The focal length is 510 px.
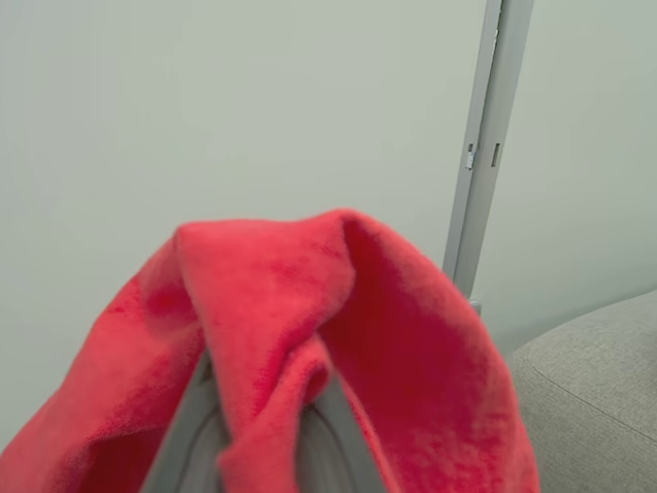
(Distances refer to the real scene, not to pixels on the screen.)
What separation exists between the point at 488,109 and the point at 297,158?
312mm

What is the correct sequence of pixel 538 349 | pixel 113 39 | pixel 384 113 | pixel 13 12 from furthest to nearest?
pixel 384 113
pixel 538 349
pixel 113 39
pixel 13 12

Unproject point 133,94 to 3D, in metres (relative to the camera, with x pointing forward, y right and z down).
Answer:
(0.477, -0.188, -0.149)

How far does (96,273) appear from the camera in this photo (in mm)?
511

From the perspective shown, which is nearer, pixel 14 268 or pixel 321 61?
pixel 14 268

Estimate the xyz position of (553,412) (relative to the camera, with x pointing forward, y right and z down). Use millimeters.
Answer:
(499, 210, 156)

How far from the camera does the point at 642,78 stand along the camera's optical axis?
2.955 feet

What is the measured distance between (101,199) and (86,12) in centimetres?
17.2

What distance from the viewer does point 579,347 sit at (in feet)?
1.80

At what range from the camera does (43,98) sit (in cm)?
43.3

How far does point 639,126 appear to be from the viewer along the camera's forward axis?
945mm

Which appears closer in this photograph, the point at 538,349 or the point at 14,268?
the point at 14,268

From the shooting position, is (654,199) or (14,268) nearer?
(14,268)

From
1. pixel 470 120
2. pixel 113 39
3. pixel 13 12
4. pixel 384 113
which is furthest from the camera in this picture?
pixel 470 120

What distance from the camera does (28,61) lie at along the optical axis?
41.6cm

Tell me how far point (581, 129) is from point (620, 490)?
59.3cm

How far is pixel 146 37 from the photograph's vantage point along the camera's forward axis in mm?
468

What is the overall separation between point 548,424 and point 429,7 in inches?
19.01

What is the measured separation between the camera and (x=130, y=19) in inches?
17.90

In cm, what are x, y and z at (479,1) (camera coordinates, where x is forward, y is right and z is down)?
(68.2, 18.6, -30.6)

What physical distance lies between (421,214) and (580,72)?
1.075ft

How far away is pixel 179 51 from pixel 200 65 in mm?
25

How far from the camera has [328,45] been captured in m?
0.58
